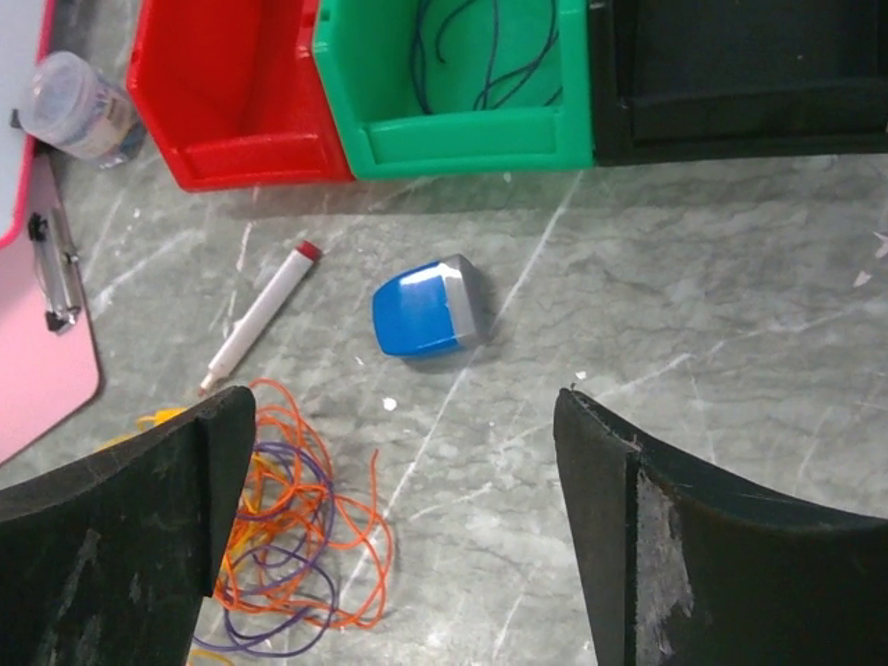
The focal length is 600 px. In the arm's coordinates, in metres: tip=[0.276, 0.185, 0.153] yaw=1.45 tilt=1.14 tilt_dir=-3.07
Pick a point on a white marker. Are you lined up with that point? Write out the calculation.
White marker: pixel (260, 317)
Spot straight below the gripper: (537, 436)
Offset right in the image: about -0.155 m
Offset up in the image: about 0.070 m
Image right, in the arm's axes = (cos(yaw), sin(yaw)) = (cos(1.45), sin(1.45)) = (0.121, 0.993)
Image up, in the arm's axes = (-sin(yaw), cos(yaw)) = (-0.993, 0.121)
Move = offset right * image right + offset up * image up = -0.155 * (0.121, 0.993) + 0.070 * (-0.993, 0.121) = (-0.088, -0.145) m
New position = tip + move = (0.276, 0.185) + (-0.088, -0.145) = (0.188, 0.040) m
Distance to move = sqrt((-0.088)^2 + (-0.145)^2) = 0.170 m
Lined up (within 0.02 m)? 0.170 >= 0.02, so no
